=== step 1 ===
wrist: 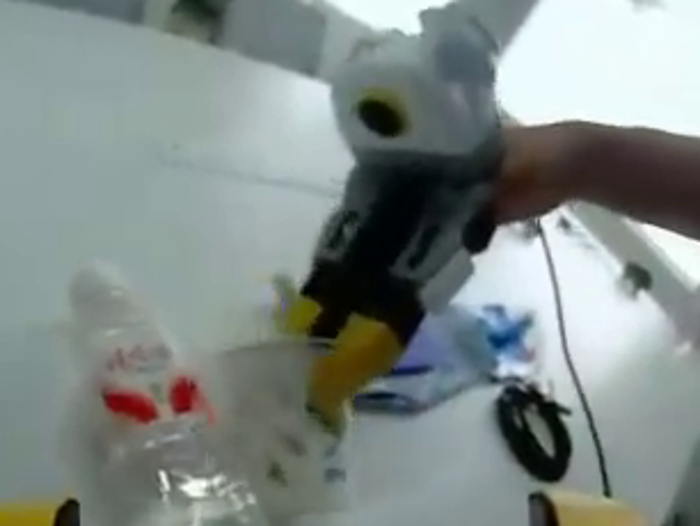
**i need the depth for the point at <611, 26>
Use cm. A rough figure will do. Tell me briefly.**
The depth is 225 cm.

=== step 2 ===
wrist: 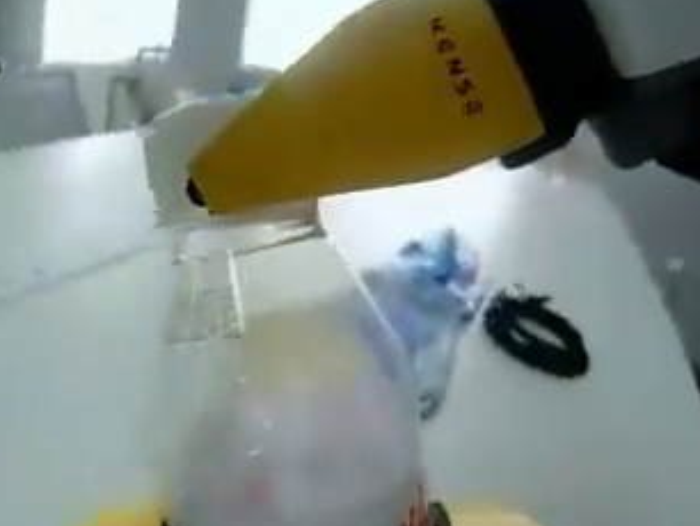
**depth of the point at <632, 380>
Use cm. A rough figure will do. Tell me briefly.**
About 39 cm.

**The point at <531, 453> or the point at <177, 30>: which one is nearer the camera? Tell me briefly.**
The point at <531, 453> is closer.

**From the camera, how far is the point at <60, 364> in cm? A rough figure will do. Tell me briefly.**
27 cm, roughly.

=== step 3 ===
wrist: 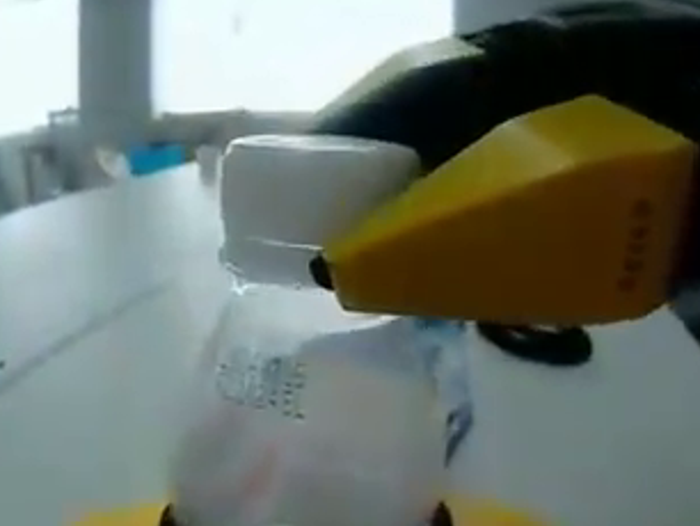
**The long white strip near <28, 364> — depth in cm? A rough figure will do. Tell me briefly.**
Estimated at 32 cm.

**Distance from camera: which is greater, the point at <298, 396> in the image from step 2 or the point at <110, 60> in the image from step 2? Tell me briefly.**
The point at <110, 60> in the image from step 2 is the farther one.

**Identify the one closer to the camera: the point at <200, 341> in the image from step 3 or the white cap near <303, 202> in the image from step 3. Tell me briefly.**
I'd say the white cap near <303, 202> in the image from step 3.

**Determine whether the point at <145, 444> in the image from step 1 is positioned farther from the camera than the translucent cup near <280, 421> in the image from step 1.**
no

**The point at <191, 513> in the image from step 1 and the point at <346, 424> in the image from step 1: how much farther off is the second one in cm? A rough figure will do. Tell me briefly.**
5 cm farther.

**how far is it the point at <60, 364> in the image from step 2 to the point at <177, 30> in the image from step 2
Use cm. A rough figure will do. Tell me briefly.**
Estimated: 325 cm.

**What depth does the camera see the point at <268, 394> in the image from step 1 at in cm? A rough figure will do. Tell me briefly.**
The point at <268, 394> in the image from step 1 sits about 22 cm away.

